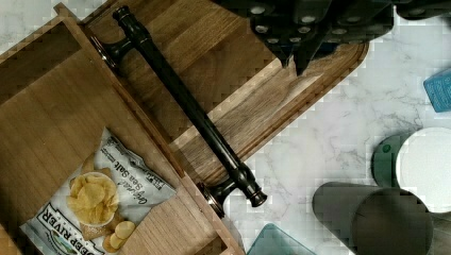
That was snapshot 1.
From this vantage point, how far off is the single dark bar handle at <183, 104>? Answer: About 16.8 inches.
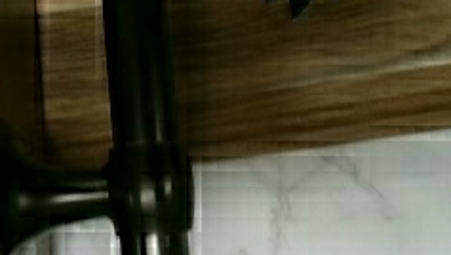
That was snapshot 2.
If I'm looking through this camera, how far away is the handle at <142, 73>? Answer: About 7.4 inches.
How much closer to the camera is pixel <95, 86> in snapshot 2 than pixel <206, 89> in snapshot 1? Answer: 9.3 inches.
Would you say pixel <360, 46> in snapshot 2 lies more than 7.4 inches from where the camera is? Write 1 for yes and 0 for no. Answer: 1
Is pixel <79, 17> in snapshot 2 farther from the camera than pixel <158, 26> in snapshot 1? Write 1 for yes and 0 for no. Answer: 0
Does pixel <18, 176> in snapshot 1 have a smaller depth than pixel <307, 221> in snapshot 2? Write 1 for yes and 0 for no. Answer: 0
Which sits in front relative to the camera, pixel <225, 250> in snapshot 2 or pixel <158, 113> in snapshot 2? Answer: Pixel <158, 113> in snapshot 2.
